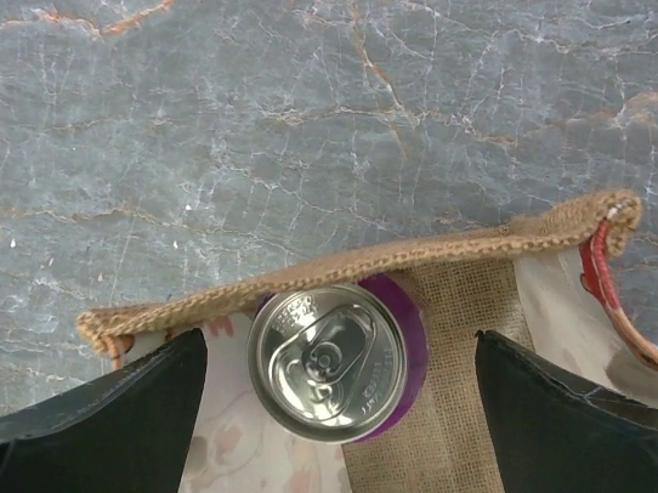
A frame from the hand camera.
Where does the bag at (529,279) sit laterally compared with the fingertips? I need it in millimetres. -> 89 millimetres right
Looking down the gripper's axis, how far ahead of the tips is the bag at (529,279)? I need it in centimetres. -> 6.3 centimetres
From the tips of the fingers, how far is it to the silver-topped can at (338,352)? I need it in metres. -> 0.003 metres
